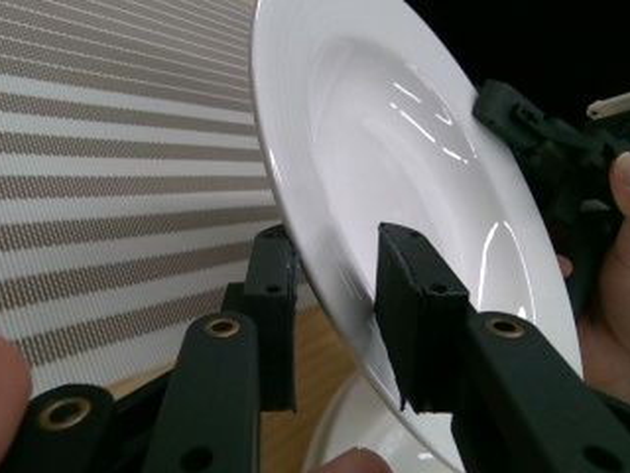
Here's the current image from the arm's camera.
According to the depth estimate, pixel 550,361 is 6.4 centimeters from the camera.
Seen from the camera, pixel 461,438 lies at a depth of 7.5 centimeters.
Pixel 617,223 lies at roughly 25.7 centimeters from the camera.
